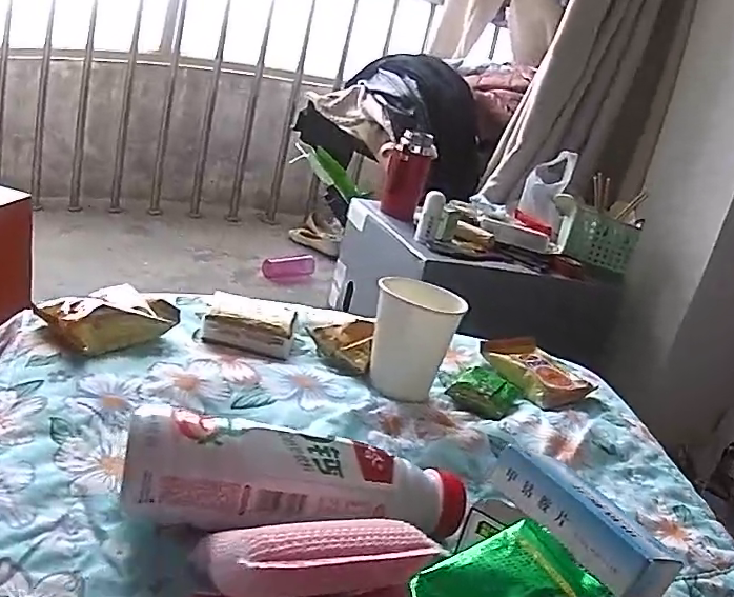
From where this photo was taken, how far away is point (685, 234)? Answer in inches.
56.0 inches.
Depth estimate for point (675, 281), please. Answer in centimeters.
144.0 centimeters.
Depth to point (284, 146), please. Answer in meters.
2.416 meters.
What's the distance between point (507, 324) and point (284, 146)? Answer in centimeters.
137.9 centimeters.
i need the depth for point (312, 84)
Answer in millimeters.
2340 millimeters.
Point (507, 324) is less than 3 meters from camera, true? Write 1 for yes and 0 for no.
1
